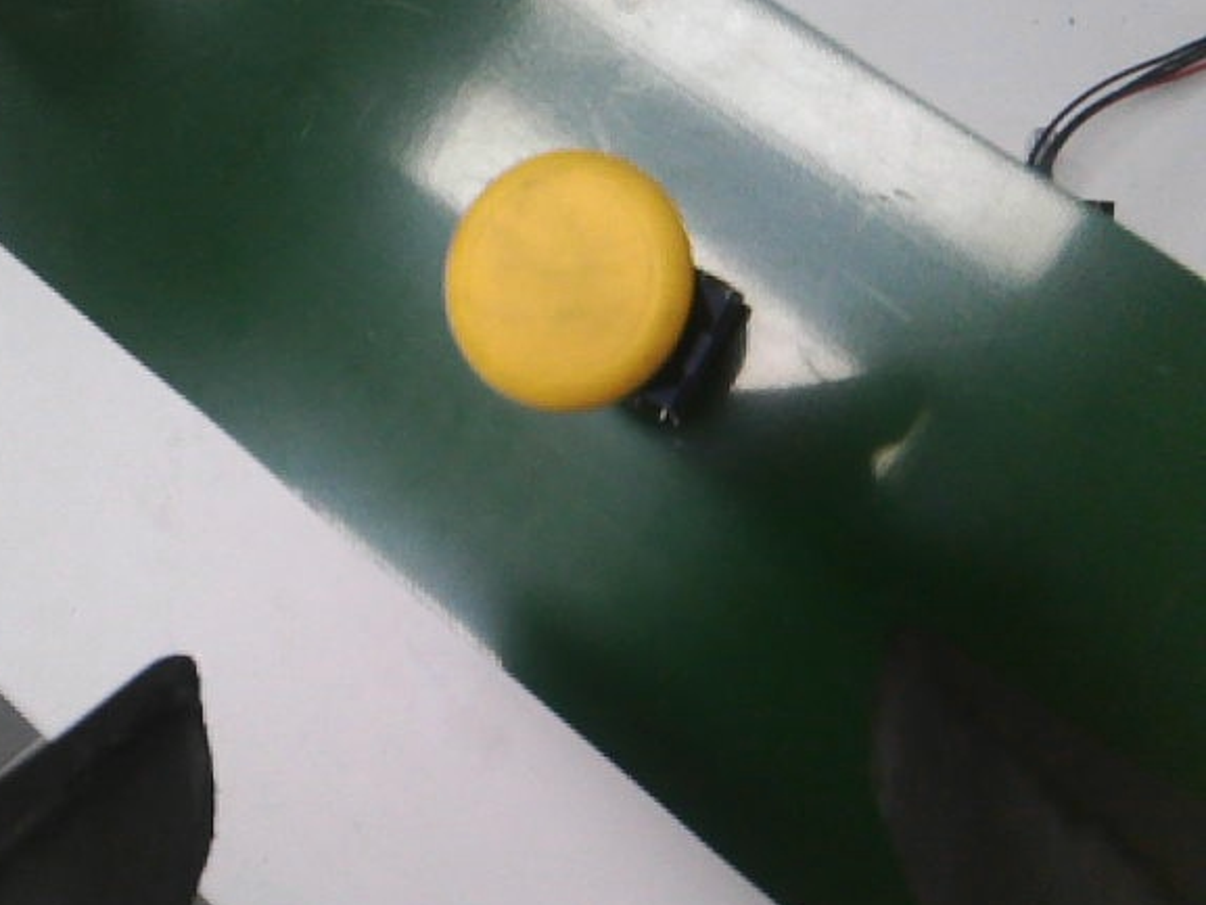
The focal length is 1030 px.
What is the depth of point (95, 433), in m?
0.337
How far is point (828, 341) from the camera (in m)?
0.213
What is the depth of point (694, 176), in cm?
21.9
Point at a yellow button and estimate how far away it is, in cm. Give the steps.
Position in the image: (571, 268)
Edges: (569, 151), (569, 408)
Apparent size = 408 - 151 = 257 px
Real size ≈ 3.5 cm
Depth = focal length * real size / apparent size = 1030 * 3.5 / 257 = 14.0 cm
